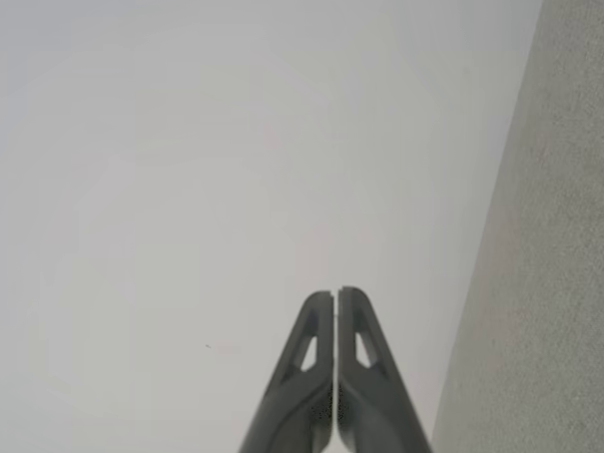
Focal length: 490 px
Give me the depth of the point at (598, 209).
The distance between the lens and the point at (598, 209) is 23.6cm.
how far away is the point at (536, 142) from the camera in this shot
The point at (536, 142) sits 32.4cm from the camera.
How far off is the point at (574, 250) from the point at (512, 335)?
The vector from the point at (512, 335) to the point at (574, 250) has a length of 10.8cm.
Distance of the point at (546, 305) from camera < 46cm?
yes
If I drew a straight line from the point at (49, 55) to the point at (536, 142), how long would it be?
The direct distance between the point at (49, 55) and the point at (536, 142) works out to 44.6cm.
